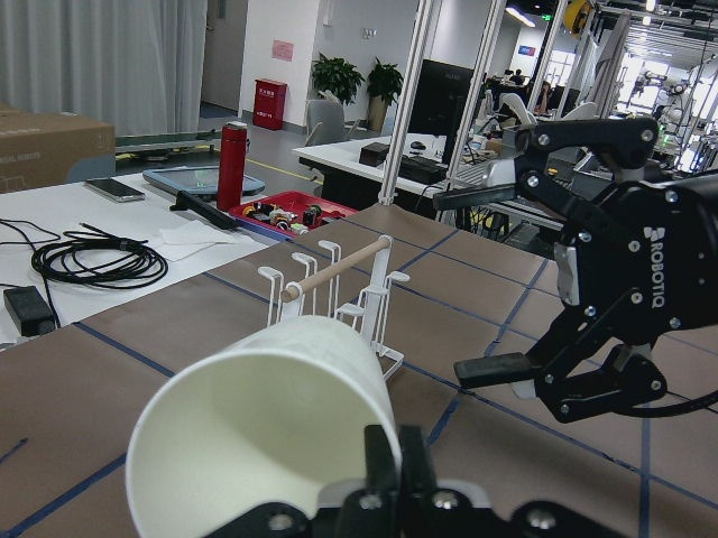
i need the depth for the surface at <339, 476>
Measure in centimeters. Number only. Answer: 22.0
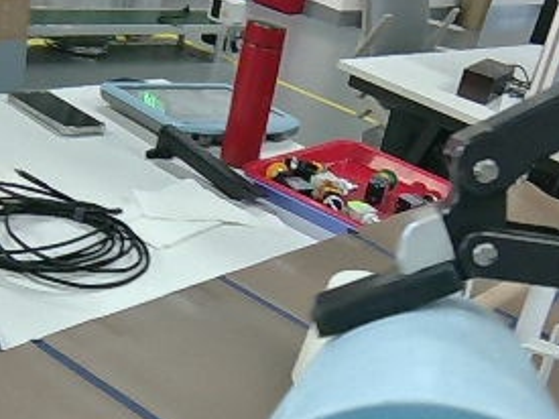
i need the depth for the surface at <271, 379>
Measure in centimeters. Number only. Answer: 81.2
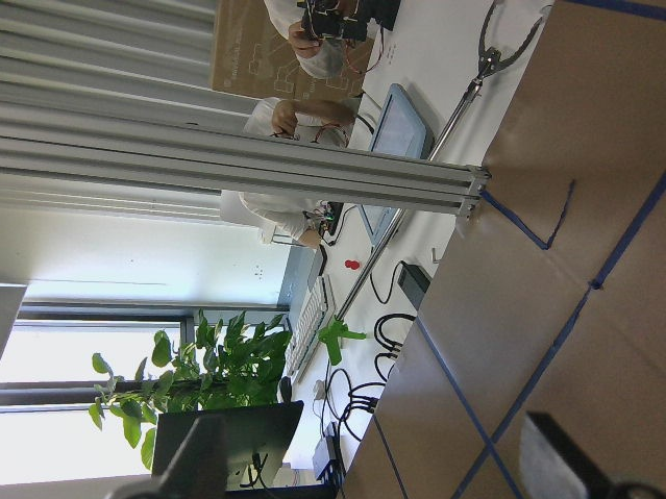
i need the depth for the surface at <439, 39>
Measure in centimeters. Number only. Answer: 92.0
